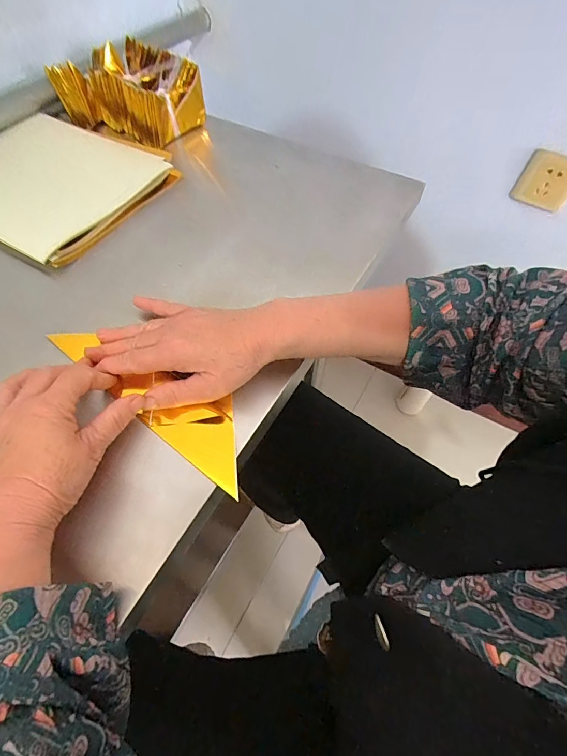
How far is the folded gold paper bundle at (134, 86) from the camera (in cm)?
55.7
